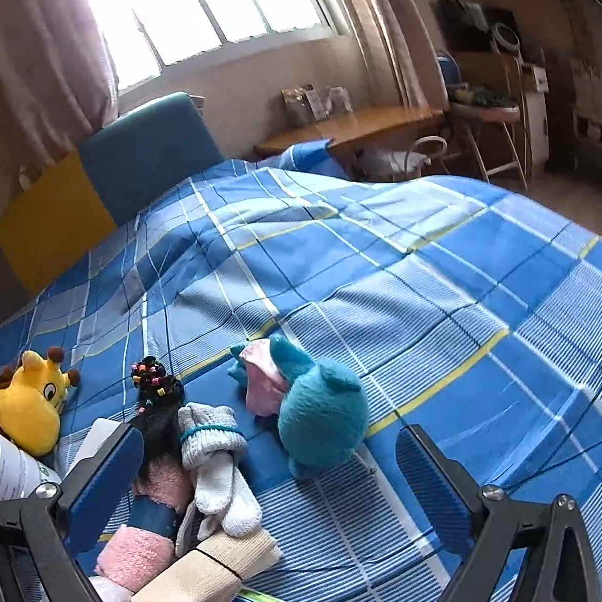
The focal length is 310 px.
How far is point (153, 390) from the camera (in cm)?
29.1
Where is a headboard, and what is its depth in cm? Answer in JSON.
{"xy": [162, 143], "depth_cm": 73.5}
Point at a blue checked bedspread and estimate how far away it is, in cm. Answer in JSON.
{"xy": [486, 322], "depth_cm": 23.0}
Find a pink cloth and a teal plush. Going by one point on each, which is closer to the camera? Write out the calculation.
Pink cloth: pixel (268, 385), depth ≈ 22.6 cm
Teal plush: pixel (324, 406), depth ≈ 17.8 cm
Depths: 17.8 < 22.6
Closer: teal plush
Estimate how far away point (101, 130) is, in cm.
70.6
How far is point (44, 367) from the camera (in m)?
0.329
